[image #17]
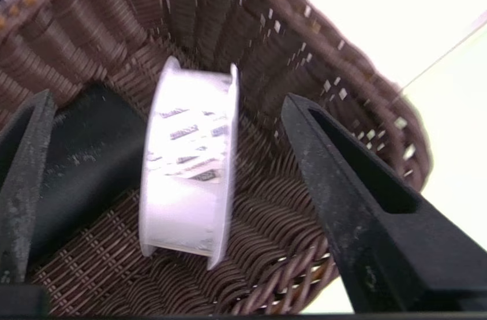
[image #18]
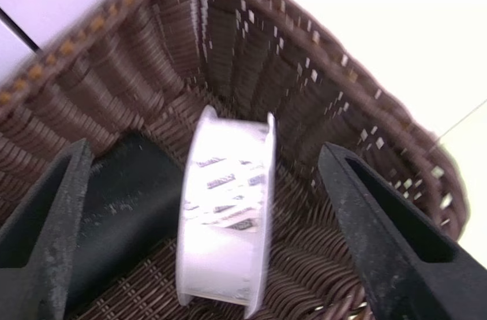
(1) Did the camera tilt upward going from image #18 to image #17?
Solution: no
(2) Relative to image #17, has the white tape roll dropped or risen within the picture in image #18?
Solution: dropped
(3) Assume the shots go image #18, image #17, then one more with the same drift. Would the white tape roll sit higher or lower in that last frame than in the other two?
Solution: higher
